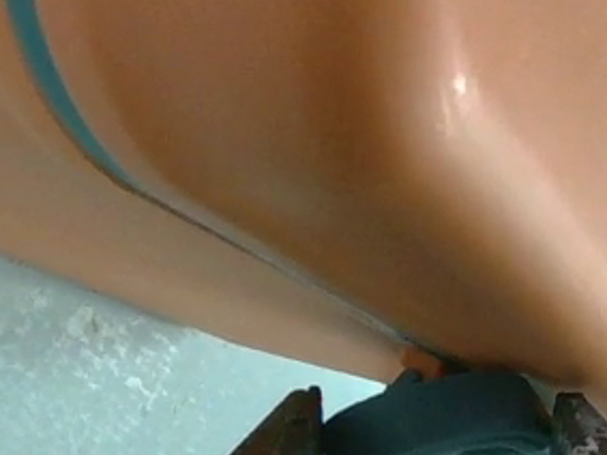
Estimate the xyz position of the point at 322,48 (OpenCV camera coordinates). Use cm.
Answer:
(0.2, -1.3, 7.0)

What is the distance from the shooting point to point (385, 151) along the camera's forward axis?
0.241 feet

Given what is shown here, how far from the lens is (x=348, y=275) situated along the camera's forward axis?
0.337 feet

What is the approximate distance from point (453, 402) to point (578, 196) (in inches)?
2.04

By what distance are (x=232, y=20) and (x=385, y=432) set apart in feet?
0.28

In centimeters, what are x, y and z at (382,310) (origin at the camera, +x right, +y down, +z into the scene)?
(1.1, 1.1, 12.0)

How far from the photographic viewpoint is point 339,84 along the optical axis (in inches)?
2.78

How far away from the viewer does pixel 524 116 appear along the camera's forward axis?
83mm

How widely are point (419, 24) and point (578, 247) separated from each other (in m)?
0.04

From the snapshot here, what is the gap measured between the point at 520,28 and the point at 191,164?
31 mm

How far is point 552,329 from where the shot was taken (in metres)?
0.11

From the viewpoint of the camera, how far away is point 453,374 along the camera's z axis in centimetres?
14.7

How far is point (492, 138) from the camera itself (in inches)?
3.11

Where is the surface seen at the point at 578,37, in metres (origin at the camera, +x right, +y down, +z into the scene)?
(0.028, -0.020, 0.093)

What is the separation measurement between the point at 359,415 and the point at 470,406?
1.8 cm

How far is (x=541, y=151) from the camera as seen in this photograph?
0.09 meters

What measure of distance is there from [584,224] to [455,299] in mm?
17

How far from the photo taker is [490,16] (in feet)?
0.24
